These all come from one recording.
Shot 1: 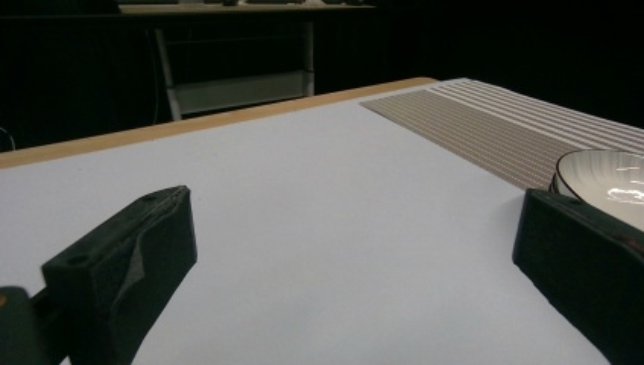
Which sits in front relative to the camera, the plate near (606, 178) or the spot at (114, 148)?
The plate near (606, 178).
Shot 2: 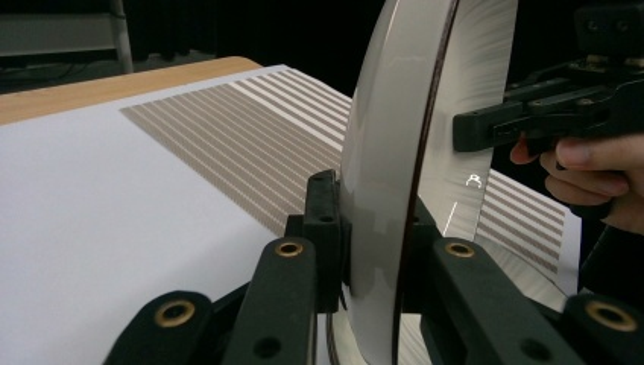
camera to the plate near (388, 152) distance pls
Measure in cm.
7.0 cm.
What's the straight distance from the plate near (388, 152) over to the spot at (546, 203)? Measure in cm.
42.8 cm.
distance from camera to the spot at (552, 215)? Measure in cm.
38.6 cm.
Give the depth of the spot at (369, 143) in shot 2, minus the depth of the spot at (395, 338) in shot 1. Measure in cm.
-12.1 cm.
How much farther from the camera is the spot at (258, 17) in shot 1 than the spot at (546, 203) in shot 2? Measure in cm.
77.7 cm.
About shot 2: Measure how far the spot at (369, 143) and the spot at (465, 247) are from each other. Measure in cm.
3.2 cm.
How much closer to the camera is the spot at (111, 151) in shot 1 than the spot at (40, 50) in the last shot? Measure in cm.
89.3 cm.
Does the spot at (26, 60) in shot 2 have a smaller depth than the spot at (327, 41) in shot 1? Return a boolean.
True
